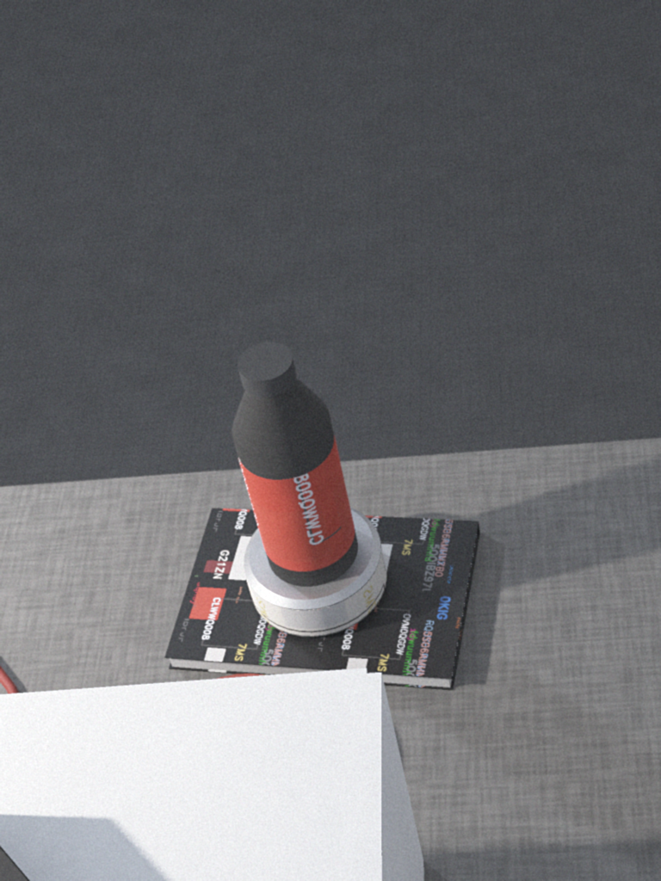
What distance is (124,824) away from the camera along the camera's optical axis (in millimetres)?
731

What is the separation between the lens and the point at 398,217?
2701mm

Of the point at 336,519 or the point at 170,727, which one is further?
the point at 336,519

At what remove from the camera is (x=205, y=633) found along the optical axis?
1008mm

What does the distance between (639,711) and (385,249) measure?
1778 millimetres

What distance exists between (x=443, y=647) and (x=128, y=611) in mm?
210

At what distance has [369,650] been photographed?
98.0cm

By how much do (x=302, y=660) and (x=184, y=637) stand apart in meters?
0.079

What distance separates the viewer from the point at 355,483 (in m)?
1.092

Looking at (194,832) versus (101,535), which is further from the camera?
(101,535)

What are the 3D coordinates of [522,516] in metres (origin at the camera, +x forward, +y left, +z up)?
(1.050, -0.124, -0.049)

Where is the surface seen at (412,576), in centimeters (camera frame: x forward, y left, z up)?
(101.4, -5.1, -8.4)

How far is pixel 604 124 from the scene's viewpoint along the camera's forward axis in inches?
109.76

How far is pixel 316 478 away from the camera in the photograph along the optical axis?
2.998ft

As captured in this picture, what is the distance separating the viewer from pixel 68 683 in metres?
1.013

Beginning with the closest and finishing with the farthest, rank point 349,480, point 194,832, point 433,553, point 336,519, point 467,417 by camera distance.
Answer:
point 194,832 → point 336,519 → point 433,553 → point 349,480 → point 467,417

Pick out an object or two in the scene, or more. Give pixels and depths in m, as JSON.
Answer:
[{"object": "book", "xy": [379, 642], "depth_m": 0.983}]

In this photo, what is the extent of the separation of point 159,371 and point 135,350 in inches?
2.71
